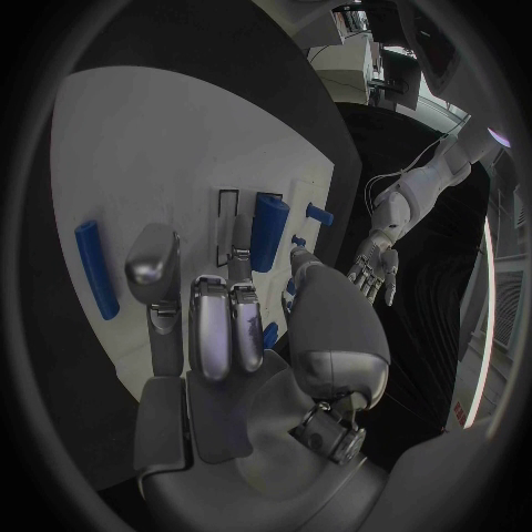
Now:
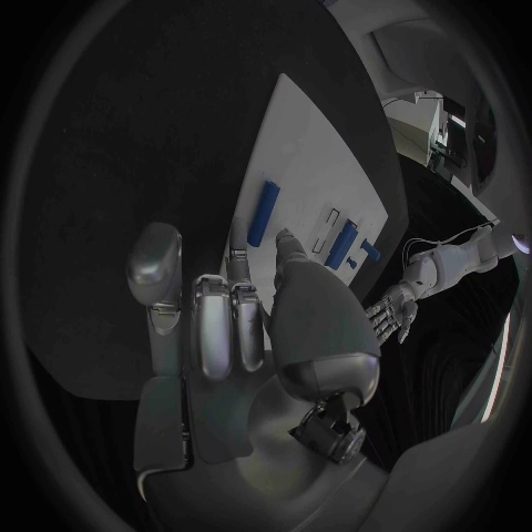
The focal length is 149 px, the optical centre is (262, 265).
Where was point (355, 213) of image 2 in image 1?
[277, 181]
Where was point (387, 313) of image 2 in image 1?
[365, 274]
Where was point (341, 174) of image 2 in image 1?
[224, 134]
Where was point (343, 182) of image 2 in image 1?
[232, 144]
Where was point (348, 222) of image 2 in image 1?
[259, 198]
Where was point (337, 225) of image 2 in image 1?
[244, 211]
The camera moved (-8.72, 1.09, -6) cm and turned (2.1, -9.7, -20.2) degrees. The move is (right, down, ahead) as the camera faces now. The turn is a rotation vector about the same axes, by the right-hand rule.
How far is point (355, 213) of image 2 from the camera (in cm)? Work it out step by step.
Same point in image 1: (277, 181)
Lens distortion: too large to triangulate
Estimated depth ~ 22.1 cm
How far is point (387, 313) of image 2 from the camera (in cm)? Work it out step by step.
Same point in image 1: (365, 274)
Lens distortion: too large to triangulate
Estimated depth ~ 32.4 cm
